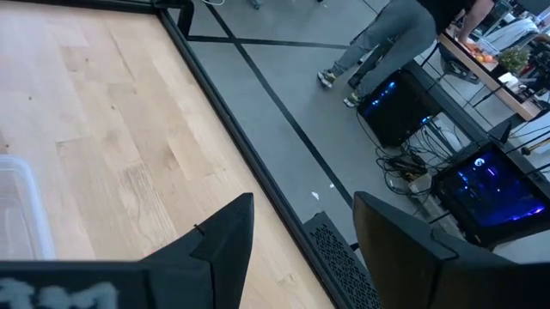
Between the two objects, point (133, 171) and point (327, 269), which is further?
point (327, 269)

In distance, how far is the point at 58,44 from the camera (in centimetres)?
46.7

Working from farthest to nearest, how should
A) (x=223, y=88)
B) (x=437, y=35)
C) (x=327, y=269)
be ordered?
(x=437, y=35), (x=223, y=88), (x=327, y=269)

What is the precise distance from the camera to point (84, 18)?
528 mm

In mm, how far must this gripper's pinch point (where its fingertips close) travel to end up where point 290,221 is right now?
352

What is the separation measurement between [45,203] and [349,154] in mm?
1961

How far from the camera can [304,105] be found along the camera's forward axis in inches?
87.51

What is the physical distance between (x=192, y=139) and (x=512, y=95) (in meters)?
2.234

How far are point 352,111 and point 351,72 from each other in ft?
2.132

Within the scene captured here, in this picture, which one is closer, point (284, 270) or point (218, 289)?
point (218, 289)

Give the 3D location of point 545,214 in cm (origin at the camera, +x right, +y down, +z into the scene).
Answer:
(153.7, 32.9, 156.9)

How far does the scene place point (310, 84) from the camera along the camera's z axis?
96.91 inches

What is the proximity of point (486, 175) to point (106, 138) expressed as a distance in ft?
6.853

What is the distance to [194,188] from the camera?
1.396 ft

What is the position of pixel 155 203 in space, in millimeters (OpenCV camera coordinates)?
(-166, 66, 385)

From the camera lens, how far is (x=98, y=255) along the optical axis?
32.2 cm

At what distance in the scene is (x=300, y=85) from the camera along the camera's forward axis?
237.2 cm

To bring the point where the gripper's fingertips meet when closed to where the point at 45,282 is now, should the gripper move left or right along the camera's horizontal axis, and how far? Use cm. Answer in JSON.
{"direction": "left", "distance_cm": 4.0}

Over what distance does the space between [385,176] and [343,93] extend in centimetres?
90.9

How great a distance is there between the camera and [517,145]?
69.81 inches

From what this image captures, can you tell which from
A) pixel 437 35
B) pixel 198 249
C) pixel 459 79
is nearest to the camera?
pixel 198 249

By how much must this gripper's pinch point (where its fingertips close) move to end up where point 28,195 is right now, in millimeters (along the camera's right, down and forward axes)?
(-264, 22, 174)

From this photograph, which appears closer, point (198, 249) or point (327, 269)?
point (198, 249)

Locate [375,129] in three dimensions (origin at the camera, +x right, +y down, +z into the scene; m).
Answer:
(0.888, -0.240, 2.463)

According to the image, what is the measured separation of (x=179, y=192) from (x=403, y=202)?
6.431 ft

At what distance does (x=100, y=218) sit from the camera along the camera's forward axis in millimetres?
344

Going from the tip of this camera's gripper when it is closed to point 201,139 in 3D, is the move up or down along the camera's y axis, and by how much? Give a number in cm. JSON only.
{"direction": "up", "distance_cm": 4.8}
